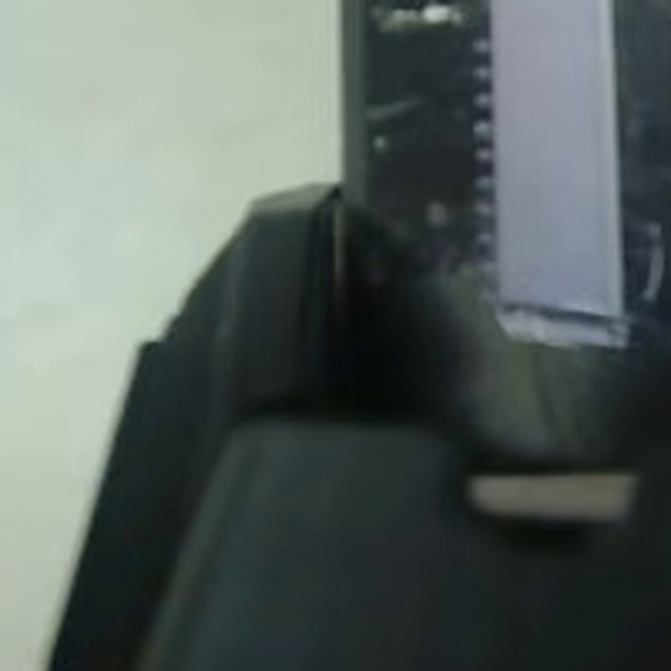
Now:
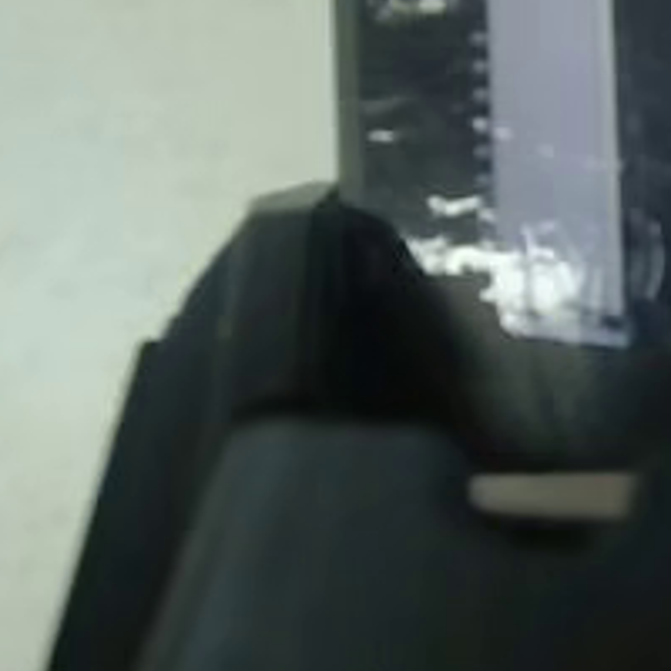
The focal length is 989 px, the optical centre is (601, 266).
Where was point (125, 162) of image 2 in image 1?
[191, 17]
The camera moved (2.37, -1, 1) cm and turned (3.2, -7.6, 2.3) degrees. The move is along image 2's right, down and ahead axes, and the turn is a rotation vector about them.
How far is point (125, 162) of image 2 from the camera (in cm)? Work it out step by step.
Same point in image 1: (191, 17)
Lens distortion: small
Without the rotation = (191, 17) rotated by (-3.2, 7.6, -2.3) degrees = (333, 98)
Shift in x = 333 - 125 = 208 px
Pixels from centre = 333 - 601 = -268 px
Depth = (focal length * move right - pixels from centre * move ahead) / shift = (989 * 2.37 - (-268) * 1) / 208 = (2343.93 - (-268)) / 208 = 2611.93 / 208 = 12.6 cm
